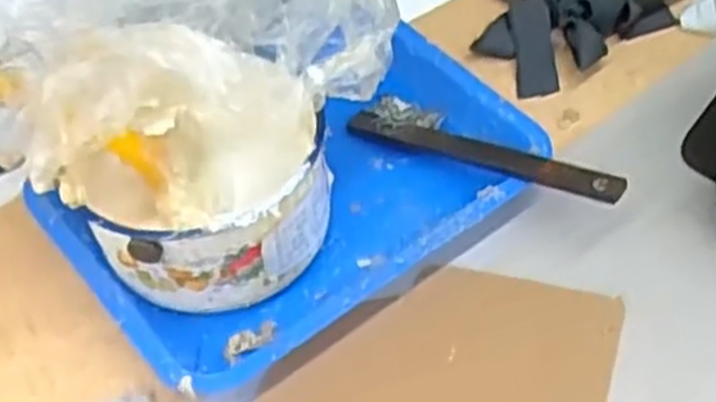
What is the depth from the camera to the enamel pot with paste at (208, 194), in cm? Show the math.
Opposite edges: (36, 155), (326, 157)
Physical size across the line of sight ≈ 16.2 cm
Apparent size = √((326 - 36)² + (157 - 155)²) = 290 px
Focal length ≈ 910 px
Distance = focal length × physical size / apparent size = 910 × 16.2 / 290 = 50.8 cm
